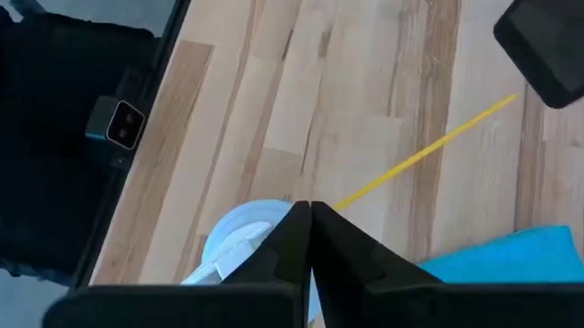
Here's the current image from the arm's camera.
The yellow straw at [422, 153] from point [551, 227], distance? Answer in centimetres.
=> Straight line: 12.4 centimetres.
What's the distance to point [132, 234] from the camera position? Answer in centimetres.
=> Roughly 32.9 centimetres.
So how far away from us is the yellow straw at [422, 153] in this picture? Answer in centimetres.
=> 31.8 centimetres or so.
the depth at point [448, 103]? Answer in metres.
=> About 0.327 metres from the camera.
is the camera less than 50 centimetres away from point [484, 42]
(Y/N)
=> Y
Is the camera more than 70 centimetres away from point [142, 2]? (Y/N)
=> Y
